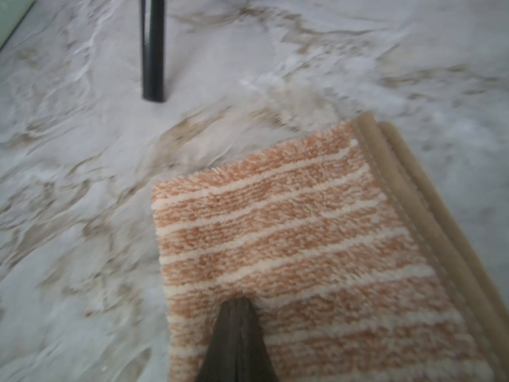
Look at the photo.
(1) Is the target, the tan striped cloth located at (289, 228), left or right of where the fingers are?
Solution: right
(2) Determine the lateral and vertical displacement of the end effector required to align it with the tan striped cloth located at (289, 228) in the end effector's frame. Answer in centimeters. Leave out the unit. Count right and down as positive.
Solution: [2.5, -2.5]
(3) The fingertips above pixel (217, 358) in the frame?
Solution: yes
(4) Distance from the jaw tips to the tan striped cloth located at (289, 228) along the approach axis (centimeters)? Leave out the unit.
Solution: 2.3
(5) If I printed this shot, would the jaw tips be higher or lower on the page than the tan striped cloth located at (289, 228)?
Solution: lower
